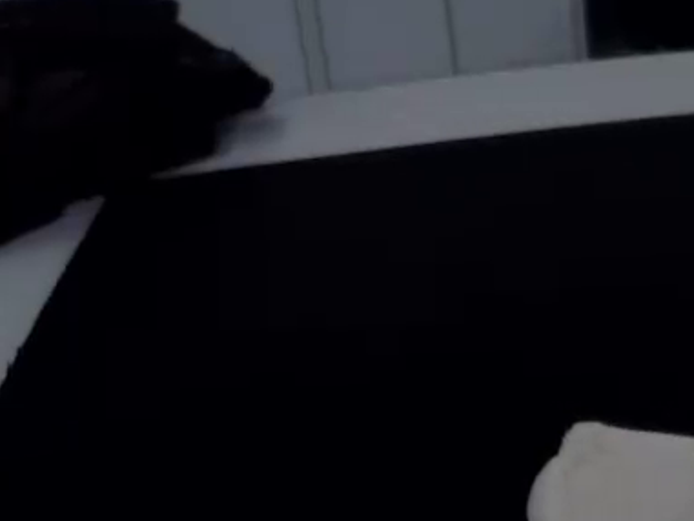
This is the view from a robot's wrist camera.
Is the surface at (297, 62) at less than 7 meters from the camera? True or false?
true
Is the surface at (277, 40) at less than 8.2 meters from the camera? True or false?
true
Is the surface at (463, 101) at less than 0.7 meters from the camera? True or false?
false
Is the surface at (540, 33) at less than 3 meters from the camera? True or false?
false
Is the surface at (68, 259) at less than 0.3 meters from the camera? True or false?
false
